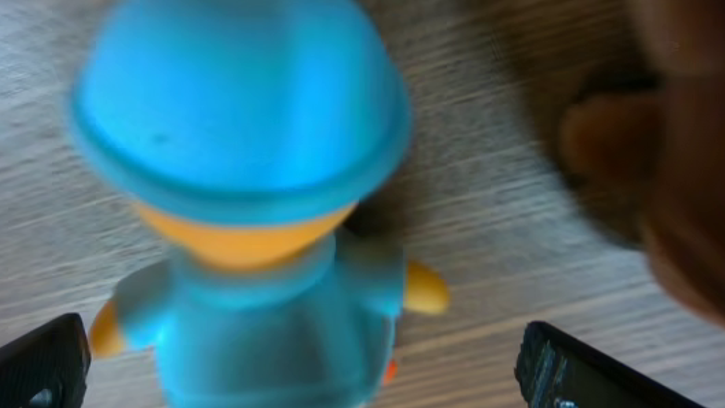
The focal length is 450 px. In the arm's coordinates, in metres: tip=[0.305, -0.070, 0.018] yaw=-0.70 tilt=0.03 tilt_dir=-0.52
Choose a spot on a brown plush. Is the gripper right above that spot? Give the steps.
Brown plush: pixel (661, 143)
Going straight down, the gripper lands at: (310, 336)
Offset right in the image ≈ 0.073 m
Offset up in the image ≈ 0.039 m
Image right, in the arm's axes = (cos(yaw), sin(yaw)) = (cos(-0.70), sin(-0.70)) = (0.765, -0.644)
Image up, in the arm's axes = (-sin(yaw), cos(yaw)) = (0.644, 0.765)
Move = offset right × image right + offset up × image up = 0.073 × (0.765, -0.644) + 0.039 × (0.644, 0.765) = (0.081, -0.017) m
Goal = tip + move = (0.305, -0.070) + (0.081, -0.017) = (0.386, -0.087) m
Distance to move = √(0.081² + (-0.017)²) = 0.083 m
Lined up (within 0.02 m)? 0.083 ≥ 0.02, so no
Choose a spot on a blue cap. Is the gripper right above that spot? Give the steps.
Blue cap: pixel (240, 108)
Going straight down, the gripper lands at: (310, 336)
Offset right in the image ≈ -0.009 m
Offset up in the image ≈ 0.055 m
Image right, in the arm's axes = (cos(yaw), sin(yaw)) = (cos(-0.70), sin(-0.70)) = (0.765, -0.644)
Image up, in the arm's axes = (-sin(yaw), cos(yaw)) = (0.644, 0.765)
Move = offset right × image right + offset up × image up = -0.009 × (0.765, -0.644) + 0.055 × (0.644, 0.765) = (0.029, 0.048) m
Goal = tip + move = (0.305, -0.070) + (0.029, 0.048) = (0.334, -0.022) m
Distance to move = √(0.029² + 0.048²) = 0.056 m
Lined up (within 0.02 m)? 0.056 ≥ 0.02, so no
